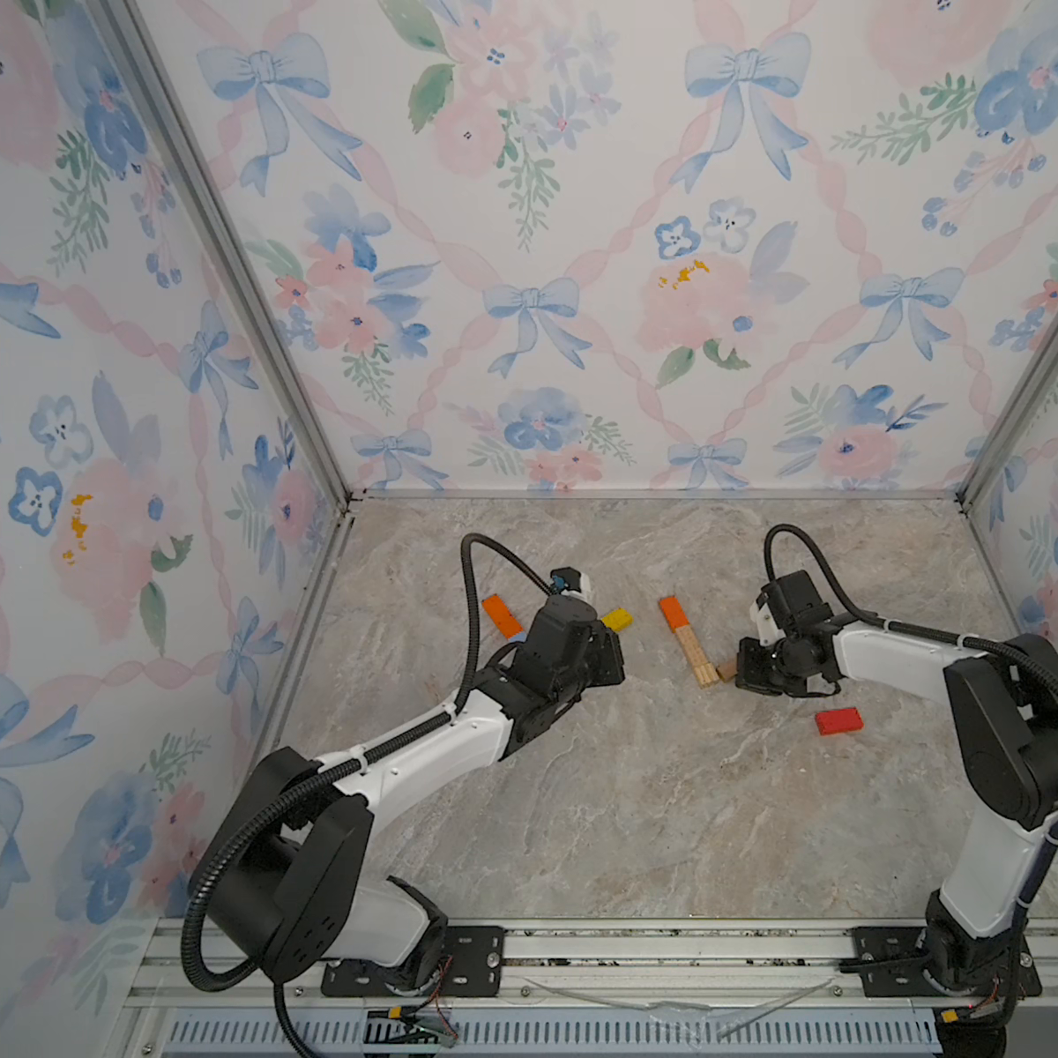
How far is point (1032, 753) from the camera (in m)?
0.509
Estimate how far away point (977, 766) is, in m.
0.537
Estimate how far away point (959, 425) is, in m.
1.159
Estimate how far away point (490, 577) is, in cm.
111.2
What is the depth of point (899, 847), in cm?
84.3
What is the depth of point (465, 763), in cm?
57.0
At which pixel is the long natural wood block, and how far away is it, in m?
(699, 660), 1.003 m
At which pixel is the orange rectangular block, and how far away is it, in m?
(676, 616), 1.059 m
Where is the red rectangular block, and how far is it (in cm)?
(840, 720), 94.9 cm
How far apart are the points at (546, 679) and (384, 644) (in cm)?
47.0
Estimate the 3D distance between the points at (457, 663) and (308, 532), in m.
0.408
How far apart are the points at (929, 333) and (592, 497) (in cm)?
61.9
